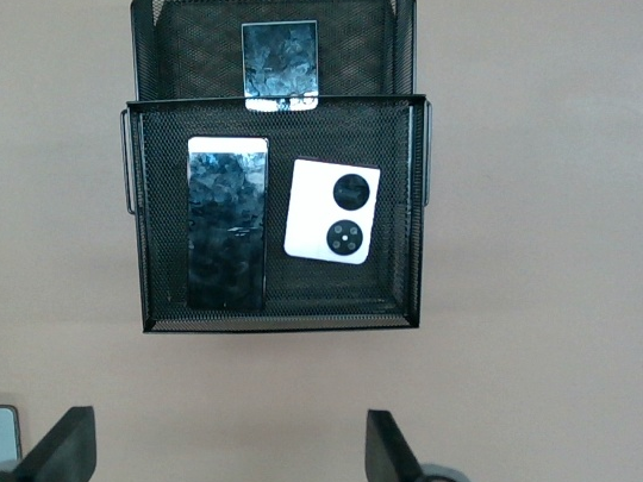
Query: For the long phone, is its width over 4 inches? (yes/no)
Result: No
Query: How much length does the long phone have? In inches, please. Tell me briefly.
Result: 6.1 inches end to end.
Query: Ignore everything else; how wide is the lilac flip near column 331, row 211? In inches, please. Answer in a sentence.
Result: My estimate is 3.0 inches.
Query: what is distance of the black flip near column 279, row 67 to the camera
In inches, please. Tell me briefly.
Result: About 17.6 inches.
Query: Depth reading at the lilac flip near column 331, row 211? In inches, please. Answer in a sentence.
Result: I'd say 15.8 inches.
